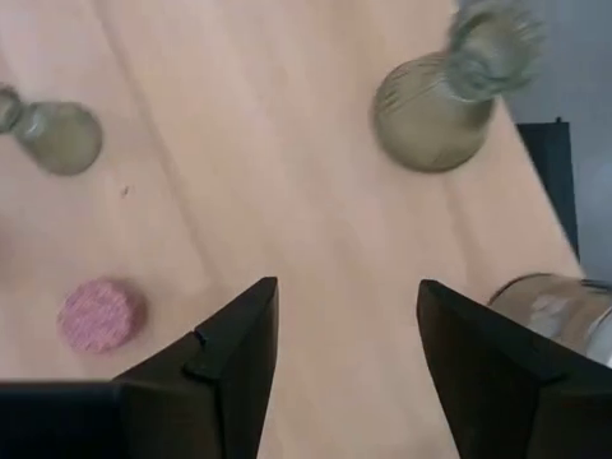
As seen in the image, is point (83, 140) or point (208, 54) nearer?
point (208, 54)

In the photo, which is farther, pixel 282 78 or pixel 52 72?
pixel 52 72

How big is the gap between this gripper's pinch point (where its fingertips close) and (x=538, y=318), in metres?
0.122

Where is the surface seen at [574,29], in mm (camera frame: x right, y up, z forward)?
(824, 612, 1236)

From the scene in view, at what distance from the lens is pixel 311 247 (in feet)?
0.789

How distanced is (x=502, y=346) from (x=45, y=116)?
0.388 metres

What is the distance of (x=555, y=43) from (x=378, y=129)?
1.329 metres

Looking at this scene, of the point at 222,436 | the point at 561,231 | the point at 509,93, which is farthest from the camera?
the point at 561,231

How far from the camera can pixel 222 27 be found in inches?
9.69

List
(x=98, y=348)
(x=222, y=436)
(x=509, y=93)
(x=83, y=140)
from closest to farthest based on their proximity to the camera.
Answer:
(x=222, y=436) < (x=509, y=93) < (x=98, y=348) < (x=83, y=140)

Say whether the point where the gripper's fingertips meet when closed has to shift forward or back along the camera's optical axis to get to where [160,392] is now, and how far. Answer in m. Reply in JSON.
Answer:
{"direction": "back", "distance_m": 0.067}

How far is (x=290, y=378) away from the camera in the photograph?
0.238 meters

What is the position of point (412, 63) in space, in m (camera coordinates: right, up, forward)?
(0.060, 0.094, 0.230)

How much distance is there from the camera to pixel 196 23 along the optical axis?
24.6cm

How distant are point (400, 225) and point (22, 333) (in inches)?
14.26

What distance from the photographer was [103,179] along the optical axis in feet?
1.279

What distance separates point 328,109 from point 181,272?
8.70 inches

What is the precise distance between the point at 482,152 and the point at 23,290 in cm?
40.7

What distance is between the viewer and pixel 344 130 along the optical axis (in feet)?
0.798

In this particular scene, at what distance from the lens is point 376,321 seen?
239 millimetres

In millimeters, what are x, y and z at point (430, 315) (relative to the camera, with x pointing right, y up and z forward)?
(29, -20, 97)

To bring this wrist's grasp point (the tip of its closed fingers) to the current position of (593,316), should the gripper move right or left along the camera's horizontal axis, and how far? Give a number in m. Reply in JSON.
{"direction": "right", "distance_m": 0.100}

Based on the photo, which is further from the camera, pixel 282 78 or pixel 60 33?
pixel 60 33

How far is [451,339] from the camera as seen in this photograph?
0.085 metres

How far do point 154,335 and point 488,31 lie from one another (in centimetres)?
35.5

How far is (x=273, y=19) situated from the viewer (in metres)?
0.246

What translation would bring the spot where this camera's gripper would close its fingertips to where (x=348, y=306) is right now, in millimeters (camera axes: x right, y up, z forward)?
(12, -26, 130)
